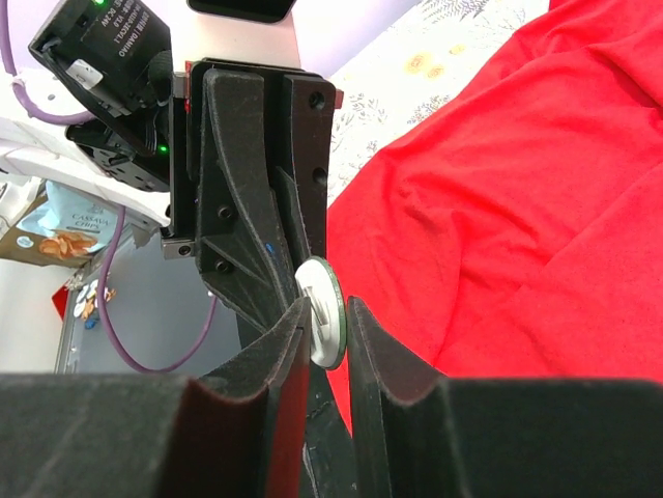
Prompt: Identify whichever of point (156, 317) and the clothing at (518, 208) lies farther from the camera.
Response: point (156, 317)

Prompt: Tell me the distance from the viewpoint to point (176, 274). Use cm. Spell it out.
Response: sixty-four centimetres

Prompt: What's nearer the camera in this picture, point (12, 190) or point (444, 80)?
Response: point (444, 80)

